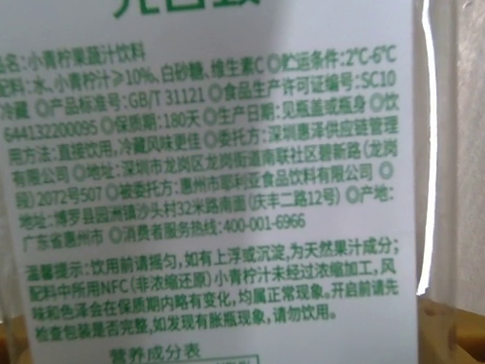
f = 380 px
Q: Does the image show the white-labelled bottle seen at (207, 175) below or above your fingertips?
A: Above.
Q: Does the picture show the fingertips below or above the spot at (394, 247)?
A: Below.
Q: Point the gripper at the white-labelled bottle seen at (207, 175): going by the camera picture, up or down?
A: Up.
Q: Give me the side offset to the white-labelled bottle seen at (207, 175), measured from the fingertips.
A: Left by 0.005 m.
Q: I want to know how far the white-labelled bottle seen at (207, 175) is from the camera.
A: 0.048 m.
